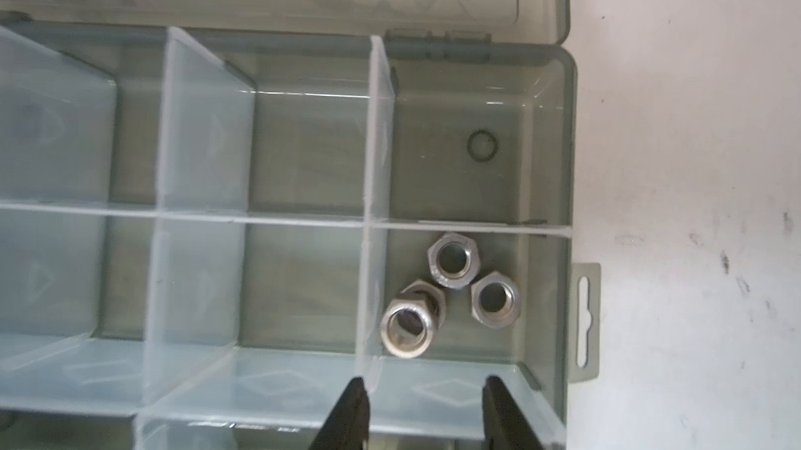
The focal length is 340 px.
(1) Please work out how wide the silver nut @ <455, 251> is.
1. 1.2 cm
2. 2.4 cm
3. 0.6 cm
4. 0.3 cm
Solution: 2. 2.4 cm
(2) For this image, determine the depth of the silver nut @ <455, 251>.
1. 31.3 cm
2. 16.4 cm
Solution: 2. 16.4 cm
